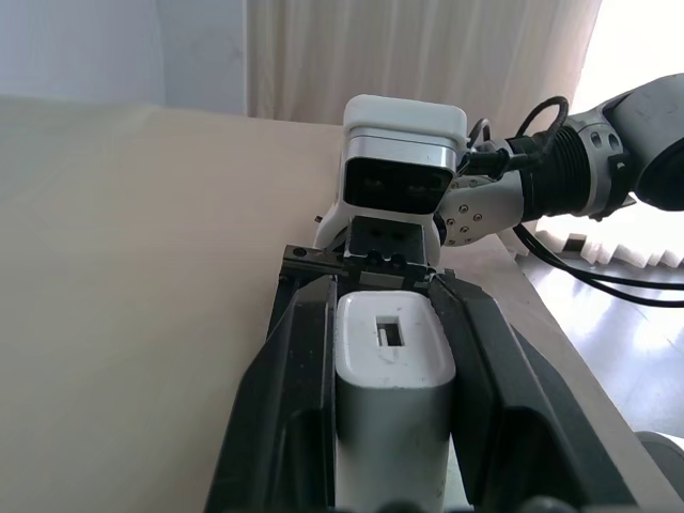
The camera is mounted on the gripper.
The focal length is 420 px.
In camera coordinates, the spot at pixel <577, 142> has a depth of 10.4 inches.
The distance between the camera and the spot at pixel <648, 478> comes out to 6.9 inches.
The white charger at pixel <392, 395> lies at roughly 2.8 inches from the camera.
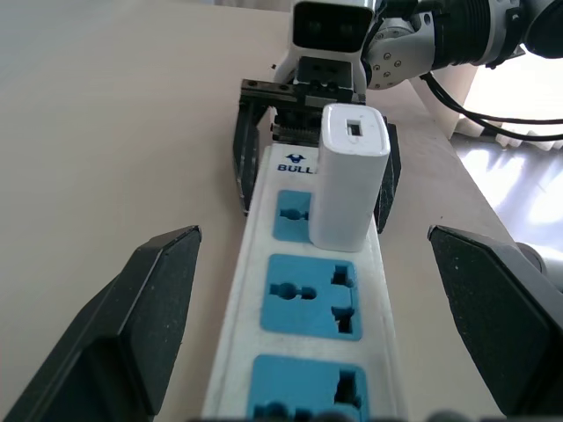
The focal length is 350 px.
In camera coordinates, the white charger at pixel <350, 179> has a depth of 4.9 inches.
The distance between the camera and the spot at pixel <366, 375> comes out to 4.0 inches.
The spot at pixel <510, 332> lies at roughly 2.7 inches from the camera.
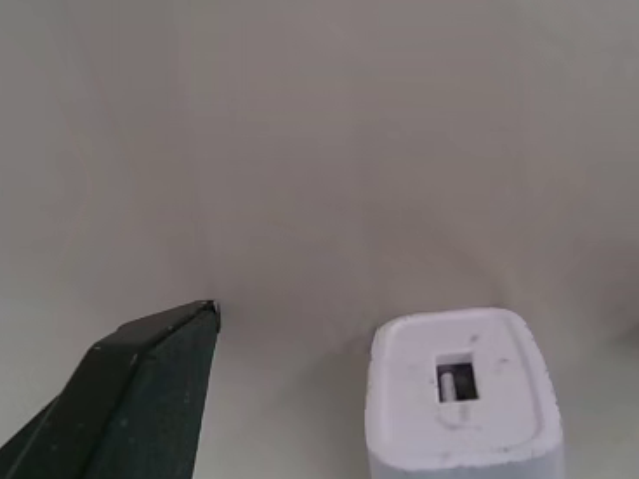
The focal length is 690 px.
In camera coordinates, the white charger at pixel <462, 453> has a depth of 3.1 inches.
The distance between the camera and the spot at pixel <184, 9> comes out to 3.6 inches.
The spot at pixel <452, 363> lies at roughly 3.6 inches from the camera.
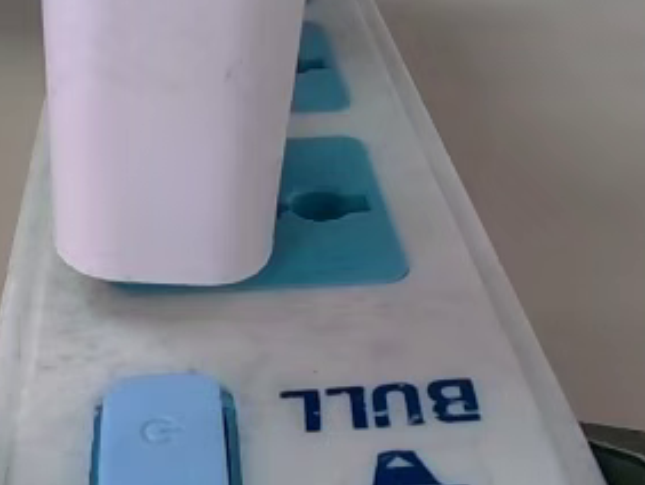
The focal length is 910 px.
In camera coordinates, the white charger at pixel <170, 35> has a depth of 3.0 inches.
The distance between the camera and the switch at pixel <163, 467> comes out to 2.7 inches.
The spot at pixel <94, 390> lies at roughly 3.1 inches from the camera.
